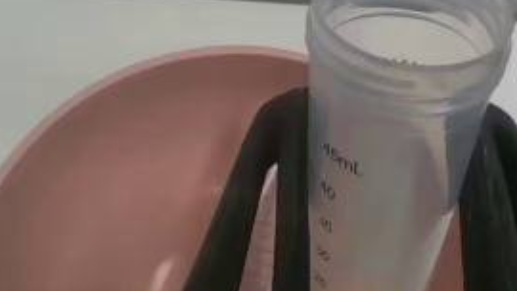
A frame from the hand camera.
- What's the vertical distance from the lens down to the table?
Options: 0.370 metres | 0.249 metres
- 0.249 metres
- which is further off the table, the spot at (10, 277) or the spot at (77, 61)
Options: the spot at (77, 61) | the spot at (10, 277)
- the spot at (10, 277)
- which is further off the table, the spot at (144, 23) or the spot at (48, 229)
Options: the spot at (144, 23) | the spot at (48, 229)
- the spot at (48, 229)
